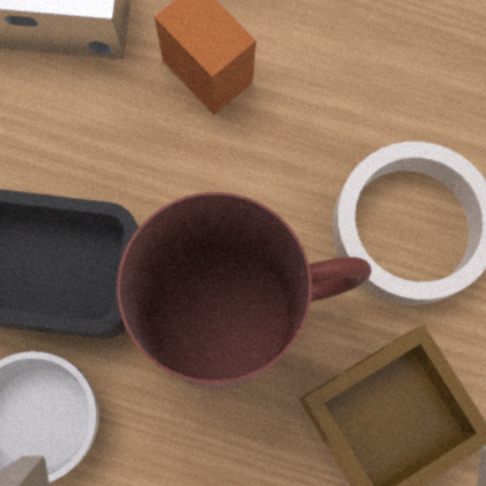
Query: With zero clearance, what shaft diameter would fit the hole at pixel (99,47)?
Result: Approx. 0.015 m
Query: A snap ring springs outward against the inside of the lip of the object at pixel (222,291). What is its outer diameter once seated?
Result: Approx. 0.082 m
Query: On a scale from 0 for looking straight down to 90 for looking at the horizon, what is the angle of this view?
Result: Approx. 14°
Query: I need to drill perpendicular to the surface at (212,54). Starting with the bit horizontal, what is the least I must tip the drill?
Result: Approx. 90°
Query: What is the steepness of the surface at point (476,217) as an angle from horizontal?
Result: Approx. 90°
